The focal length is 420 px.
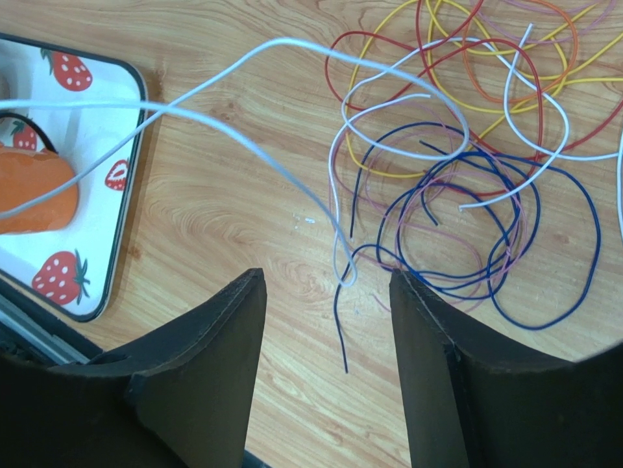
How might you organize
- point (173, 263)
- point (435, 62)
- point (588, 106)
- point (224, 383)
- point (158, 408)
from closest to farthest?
1. point (158, 408)
2. point (224, 383)
3. point (588, 106)
4. point (435, 62)
5. point (173, 263)

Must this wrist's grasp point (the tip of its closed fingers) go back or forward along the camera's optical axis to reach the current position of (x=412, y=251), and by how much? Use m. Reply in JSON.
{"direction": "forward", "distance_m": 0.149}

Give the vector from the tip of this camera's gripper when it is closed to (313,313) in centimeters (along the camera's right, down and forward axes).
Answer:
(-0.3, 4.7, 18.6)

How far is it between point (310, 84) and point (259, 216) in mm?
115

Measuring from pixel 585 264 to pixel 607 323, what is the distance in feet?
0.122

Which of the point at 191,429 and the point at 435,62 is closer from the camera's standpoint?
the point at 191,429

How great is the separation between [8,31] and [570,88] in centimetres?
60.1

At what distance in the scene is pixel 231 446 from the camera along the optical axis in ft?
0.333

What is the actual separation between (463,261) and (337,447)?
178 millimetres

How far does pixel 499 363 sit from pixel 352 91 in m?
0.279

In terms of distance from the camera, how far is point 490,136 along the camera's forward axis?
272 mm

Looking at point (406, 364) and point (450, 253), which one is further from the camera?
point (450, 253)

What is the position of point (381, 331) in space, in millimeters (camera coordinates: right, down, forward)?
(53, 72, 310)

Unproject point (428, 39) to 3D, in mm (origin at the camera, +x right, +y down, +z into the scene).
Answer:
(82, -135, 287)

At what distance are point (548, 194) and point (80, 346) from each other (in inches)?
19.65

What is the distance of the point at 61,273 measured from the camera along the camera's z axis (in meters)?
0.469

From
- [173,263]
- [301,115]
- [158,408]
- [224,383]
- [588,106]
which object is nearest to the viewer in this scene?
[158,408]

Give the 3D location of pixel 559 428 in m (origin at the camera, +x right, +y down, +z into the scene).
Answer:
(0.027, 0.021, 0.044)

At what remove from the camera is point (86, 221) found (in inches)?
17.69

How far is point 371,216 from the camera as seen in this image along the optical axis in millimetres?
311

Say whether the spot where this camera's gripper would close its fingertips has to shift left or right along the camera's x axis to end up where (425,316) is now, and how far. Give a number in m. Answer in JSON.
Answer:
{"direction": "right", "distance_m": 0.022}

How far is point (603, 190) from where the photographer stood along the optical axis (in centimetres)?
24.4

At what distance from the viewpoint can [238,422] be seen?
10.7cm

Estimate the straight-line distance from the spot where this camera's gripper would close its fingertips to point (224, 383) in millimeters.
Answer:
62

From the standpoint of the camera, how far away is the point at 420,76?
29.1 cm

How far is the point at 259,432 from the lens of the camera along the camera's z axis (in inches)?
14.27

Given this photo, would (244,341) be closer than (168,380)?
No
